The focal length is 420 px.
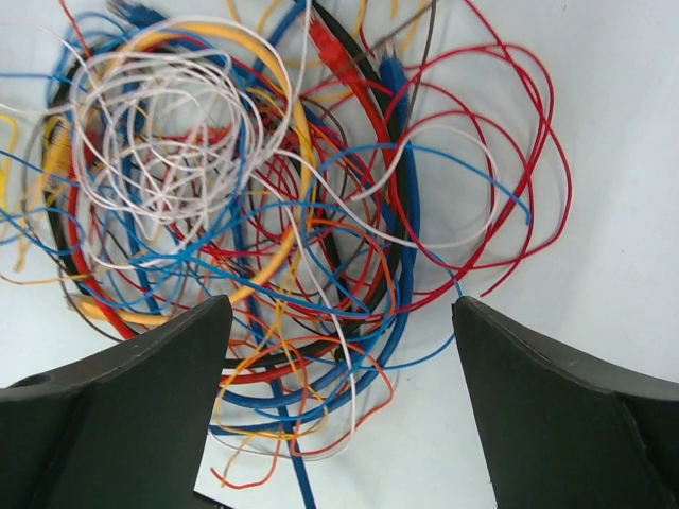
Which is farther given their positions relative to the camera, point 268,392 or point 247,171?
point 268,392

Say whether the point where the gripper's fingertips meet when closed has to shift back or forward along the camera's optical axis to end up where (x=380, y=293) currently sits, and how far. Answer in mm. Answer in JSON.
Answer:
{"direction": "forward", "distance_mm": 75}

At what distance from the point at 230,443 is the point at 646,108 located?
0.316 m

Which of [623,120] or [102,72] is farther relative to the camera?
[102,72]

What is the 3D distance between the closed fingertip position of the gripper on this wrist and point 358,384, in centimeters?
10.5

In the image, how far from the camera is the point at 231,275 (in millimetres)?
235

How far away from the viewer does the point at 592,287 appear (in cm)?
22.3

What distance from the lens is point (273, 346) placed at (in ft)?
0.776

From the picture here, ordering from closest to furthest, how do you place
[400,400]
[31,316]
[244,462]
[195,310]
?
[195,310], [400,400], [244,462], [31,316]

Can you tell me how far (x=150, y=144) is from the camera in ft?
0.799

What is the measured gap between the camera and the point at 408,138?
0.217m

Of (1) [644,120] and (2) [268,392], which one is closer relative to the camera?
(1) [644,120]

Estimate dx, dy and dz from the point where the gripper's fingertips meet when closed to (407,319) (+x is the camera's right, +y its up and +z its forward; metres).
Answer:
(0.039, -0.020, 0.096)

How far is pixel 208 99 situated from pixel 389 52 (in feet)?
0.370

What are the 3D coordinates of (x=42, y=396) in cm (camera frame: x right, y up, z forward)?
(-4.5, -2.1, 6.1)

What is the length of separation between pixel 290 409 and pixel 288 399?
2.3 cm

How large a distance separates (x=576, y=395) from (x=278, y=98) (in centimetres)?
21.4

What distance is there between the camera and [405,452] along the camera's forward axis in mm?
257

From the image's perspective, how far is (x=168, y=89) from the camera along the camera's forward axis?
258 millimetres

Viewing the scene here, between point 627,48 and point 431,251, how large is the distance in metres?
0.141

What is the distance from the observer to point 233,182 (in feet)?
0.755

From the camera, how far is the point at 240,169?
0.739 ft

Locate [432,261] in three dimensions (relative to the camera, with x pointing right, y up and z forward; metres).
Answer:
(0.050, -0.002, 0.237)

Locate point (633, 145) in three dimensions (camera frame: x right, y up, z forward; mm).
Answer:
(148, 57, 210)

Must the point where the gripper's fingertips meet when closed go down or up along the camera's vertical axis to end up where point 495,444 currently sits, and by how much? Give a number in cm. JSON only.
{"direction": "down", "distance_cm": 3.3}

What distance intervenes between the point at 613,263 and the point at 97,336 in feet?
1.100

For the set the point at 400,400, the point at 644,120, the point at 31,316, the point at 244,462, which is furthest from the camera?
the point at 31,316
